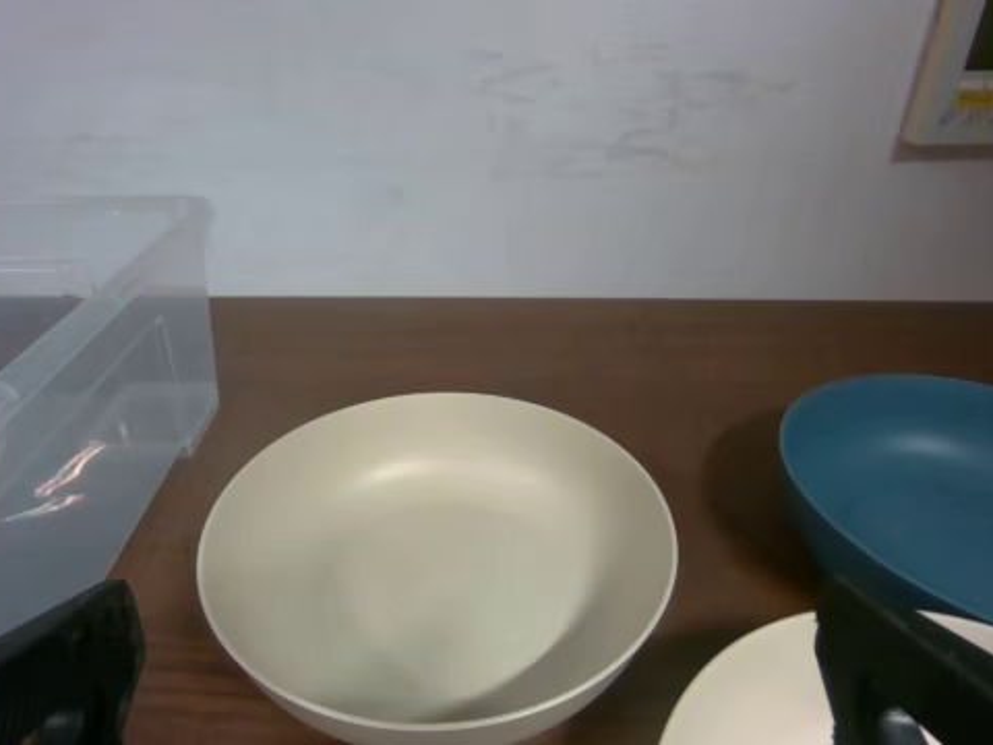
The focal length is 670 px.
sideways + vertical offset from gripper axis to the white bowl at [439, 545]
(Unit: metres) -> left: 0.014 metres, then down: 0.154 metres
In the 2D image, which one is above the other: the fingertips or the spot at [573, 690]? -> the fingertips
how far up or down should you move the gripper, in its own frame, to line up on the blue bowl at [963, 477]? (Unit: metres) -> down: 0.145 metres
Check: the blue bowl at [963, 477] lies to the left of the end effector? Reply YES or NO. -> NO
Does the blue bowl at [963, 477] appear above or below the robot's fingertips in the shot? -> above
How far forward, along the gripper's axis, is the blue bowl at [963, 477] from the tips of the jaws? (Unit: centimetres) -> around 25.5 centimetres
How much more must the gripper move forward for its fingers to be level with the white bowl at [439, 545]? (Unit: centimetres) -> around 20.6 centimetres
